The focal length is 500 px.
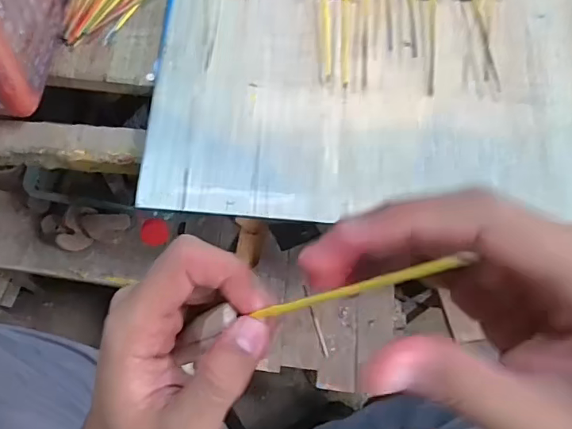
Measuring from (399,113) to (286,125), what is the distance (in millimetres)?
96

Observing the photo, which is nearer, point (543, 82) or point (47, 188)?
point (543, 82)

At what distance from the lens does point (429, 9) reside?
0.469 meters

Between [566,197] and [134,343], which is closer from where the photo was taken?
[134,343]

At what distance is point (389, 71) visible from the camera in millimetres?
445

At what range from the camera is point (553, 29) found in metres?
0.483

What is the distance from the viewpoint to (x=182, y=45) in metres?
0.437

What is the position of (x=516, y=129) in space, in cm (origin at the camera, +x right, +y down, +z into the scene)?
(18.4, -7.0, 43.8)

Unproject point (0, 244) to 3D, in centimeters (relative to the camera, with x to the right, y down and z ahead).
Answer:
(-40.6, 4.2, 65.9)

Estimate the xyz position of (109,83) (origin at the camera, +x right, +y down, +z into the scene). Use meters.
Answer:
(-0.159, -0.117, 0.426)

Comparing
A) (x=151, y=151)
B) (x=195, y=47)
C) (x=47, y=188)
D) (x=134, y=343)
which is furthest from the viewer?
(x=47, y=188)

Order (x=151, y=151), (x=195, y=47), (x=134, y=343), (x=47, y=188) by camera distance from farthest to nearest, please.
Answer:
(x=47, y=188)
(x=195, y=47)
(x=151, y=151)
(x=134, y=343)

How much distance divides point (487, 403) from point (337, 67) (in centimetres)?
33.7

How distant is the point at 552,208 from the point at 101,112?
0.628 meters

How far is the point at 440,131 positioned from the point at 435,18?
11.1cm

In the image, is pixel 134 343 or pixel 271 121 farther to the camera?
pixel 271 121

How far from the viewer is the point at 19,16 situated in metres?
0.347

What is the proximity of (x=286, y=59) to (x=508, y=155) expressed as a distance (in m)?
0.197

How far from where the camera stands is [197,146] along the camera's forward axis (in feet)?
1.326

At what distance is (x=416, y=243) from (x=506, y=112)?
32.7 centimetres

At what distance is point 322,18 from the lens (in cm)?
45.8

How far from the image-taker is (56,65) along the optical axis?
0.418m

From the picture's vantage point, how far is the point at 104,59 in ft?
1.413
